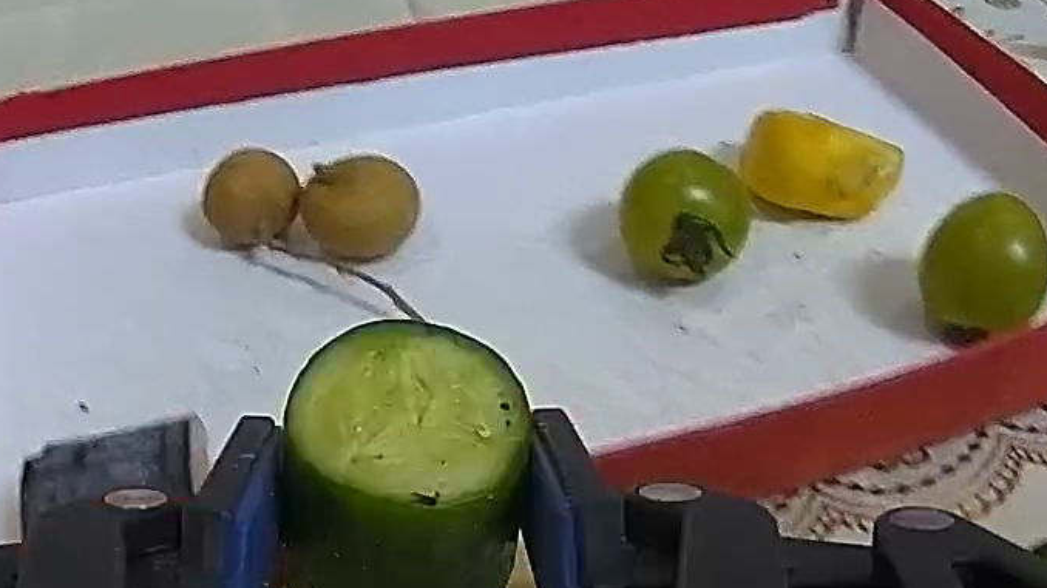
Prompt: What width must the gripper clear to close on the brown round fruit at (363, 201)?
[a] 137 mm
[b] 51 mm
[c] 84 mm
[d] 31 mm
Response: d

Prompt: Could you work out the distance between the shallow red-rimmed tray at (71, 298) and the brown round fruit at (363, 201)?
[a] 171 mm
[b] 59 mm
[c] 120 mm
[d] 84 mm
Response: d

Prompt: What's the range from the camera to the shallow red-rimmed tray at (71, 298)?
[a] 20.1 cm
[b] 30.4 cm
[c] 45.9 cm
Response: b

